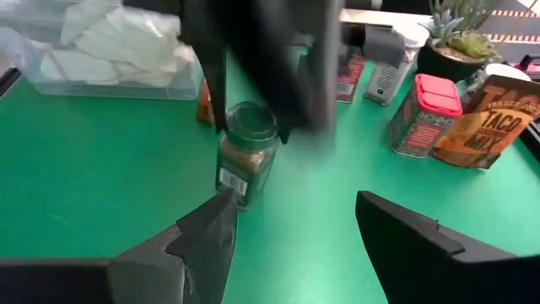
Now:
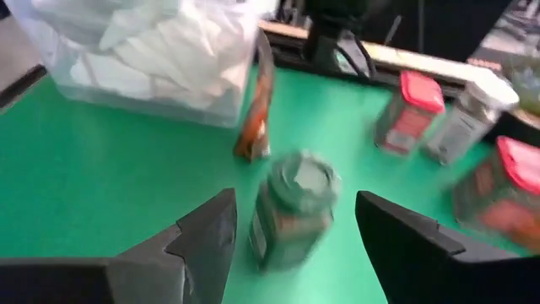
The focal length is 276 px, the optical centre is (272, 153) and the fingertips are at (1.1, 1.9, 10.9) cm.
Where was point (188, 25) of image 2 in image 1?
[132, 13]
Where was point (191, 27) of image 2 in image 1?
[135, 14]
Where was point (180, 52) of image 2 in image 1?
[133, 38]
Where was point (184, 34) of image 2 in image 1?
[131, 21]
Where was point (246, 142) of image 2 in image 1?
[203, 108]
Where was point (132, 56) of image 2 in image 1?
[91, 47]
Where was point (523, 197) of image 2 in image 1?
[432, 119]
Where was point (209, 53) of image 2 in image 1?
[158, 35]
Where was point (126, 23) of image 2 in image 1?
[79, 17]
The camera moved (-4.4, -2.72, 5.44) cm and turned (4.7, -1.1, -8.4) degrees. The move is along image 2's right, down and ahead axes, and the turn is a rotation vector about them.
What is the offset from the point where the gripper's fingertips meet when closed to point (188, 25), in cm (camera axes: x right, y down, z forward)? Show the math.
Match in image 1: (132, 13)
Lens distortion: small
Without the rotation = (132, 13) rotated by (-4.7, 1.1, 8.4) degrees = (163, 24)
Shift in x = 163 − 188 = -25 px
Pixels from centre = 163 − 272 = -109 px
Depth = (focal length × move right − pixels from centre × move ahead) / shift = (276 × (-4.4) − (-109) × 5.44) / (-25) = (-1214.4 − (-592.96)) / (-25) = -621.44 / (-25) = 24.9 cm
Right of the camera ≈ -7.7 cm
Down from the camera ≈ -11.7 cm
Offset = (right, down, depth) − fingertips = (-7.7, -11.7, 24.9) − (1.1, 1.9, 10.9) = (-8.8, -13.6, 14.0) cm
Between the fingers? no
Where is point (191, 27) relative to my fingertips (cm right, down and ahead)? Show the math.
Match in image 1: (135, 14)
Lens distortion: small
Without the rotation = (135, 14) rotated by (-4.7, 1.1, 8.4) degrees = (166, 25)
Shift in x = 166 − 191 = -25 px
Pixels from centre = 166 − 272 = -106 px
Depth = (focal length × move right − pixels from centre × move ahead) / shift = (276 × (-4.4) − (-106) × 5.44) / (-25) = (-1214.4 − (-576.64)) / (-25) = -637.76 / (-25) = 25.5 cm
Right of the camera ≈ -7.7 cm
Down from the camera ≈ -11.8 cm
Offset = (right, down, depth) − fingertips = (-7.7, -11.8, 25.5) − (1.1, 1.9, 10.9) = (-8.8, -13.7, 14.6) cm
Between the fingers? no
